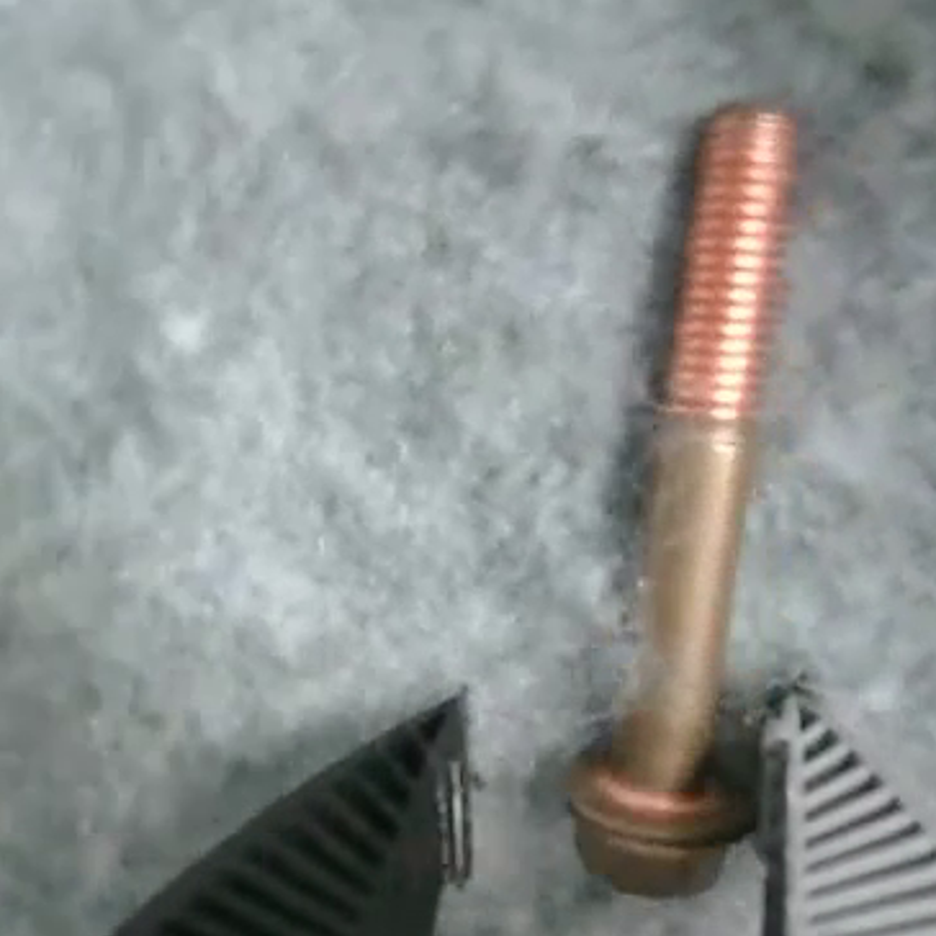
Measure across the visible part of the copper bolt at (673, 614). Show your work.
Physical span ≈ 7.5 cm
Endpoints: (654, 894), (707, 125)
Span in the image = √((707 − 654)² + (894 − 125)²) = 771 px
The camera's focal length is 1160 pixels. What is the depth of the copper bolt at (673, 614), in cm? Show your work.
Depth = focal length × physical span / span in the image = 1160 × 7.5 / 771 = 11.3 cm
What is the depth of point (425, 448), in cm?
11.8
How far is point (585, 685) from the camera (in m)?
0.123
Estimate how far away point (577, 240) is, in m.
0.110
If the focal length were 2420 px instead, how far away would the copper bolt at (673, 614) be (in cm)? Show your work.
Depth = focal length × physical span / span in the image = 2420 × 7.5 / 771 = 23.5 cm
